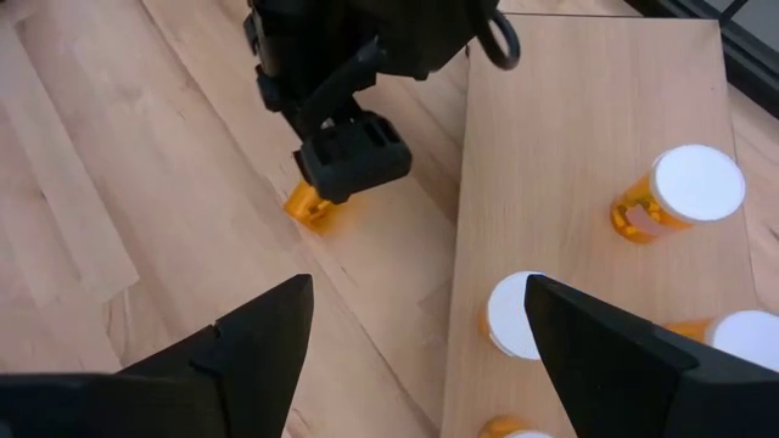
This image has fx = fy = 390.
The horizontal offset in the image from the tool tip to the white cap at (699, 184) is 0.162 m to the right.
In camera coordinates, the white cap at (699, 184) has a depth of 0.215 m.
